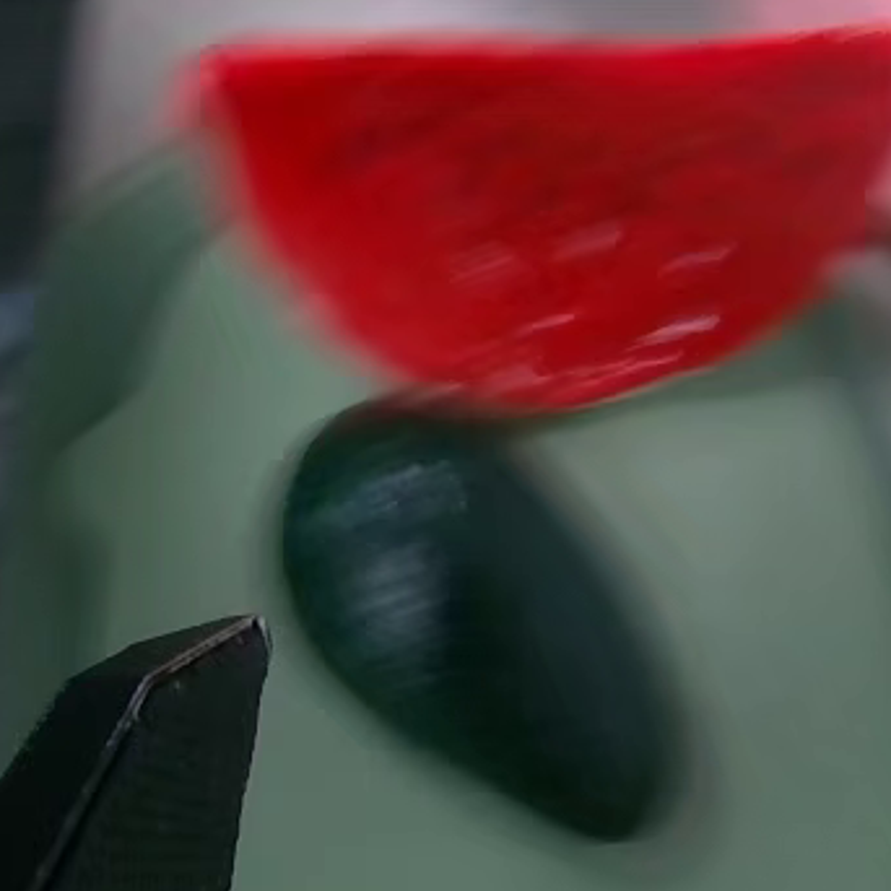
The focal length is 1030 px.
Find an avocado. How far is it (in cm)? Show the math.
Location: (479, 624)
Endpoints: (338, 417), (603, 840)
Span in pixels = sqrt((603 - 338)^2 + (840 - 417)^2) = 499 px
Physical span ≈ 9.0 cm
Distance = focal length * physical span / span in pixels = 1030 * 9.0 / 499 = 18.6 cm
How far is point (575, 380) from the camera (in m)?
0.230
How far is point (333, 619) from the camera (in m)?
0.172
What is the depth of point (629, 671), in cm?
18.3
